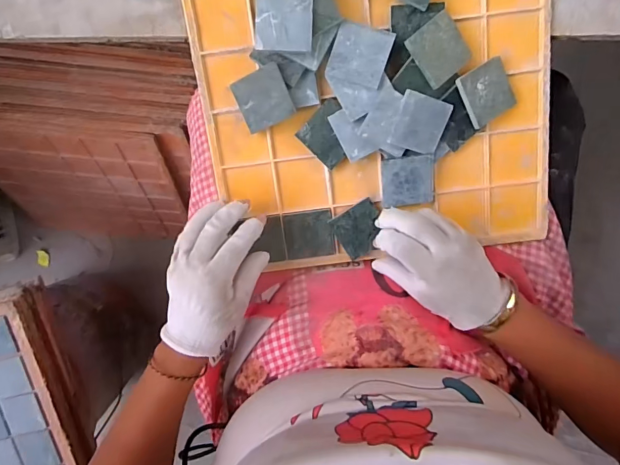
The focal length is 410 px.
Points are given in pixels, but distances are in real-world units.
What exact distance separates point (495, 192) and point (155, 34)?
36.0cm

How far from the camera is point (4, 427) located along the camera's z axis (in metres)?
0.50

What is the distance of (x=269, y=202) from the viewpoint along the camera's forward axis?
0.41 meters

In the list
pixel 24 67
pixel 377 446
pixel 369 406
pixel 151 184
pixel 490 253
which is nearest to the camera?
pixel 377 446

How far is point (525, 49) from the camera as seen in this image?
36.6 centimetres

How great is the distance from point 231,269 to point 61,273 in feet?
2.45

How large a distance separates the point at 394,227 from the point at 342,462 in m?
0.20

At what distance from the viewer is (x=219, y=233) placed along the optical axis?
363mm

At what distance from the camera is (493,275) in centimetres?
36.6

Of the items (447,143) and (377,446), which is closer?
(377,446)

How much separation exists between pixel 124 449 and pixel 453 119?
1.352ft

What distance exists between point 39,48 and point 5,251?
53.0cm

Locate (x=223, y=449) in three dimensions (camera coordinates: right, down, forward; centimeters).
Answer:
(-7.9, 19.8, 37.0)

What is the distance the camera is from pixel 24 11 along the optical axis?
37.4 cm

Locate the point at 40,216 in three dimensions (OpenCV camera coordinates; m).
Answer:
(-0.554, -0.033, 0.834)

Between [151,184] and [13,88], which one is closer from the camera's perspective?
[13,88]

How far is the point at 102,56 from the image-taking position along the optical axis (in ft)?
1.73

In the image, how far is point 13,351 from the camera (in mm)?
495

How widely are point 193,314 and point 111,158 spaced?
410mm

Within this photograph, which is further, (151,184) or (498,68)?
(151,184)

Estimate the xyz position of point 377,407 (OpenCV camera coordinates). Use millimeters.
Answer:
(50, 129, 299)

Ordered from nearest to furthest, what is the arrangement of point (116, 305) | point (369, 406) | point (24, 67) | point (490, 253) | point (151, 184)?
point (369, 406)
point (490, 253)
point (24, 67)
point (151, 184)
point (116, 305)

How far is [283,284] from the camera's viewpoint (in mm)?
423
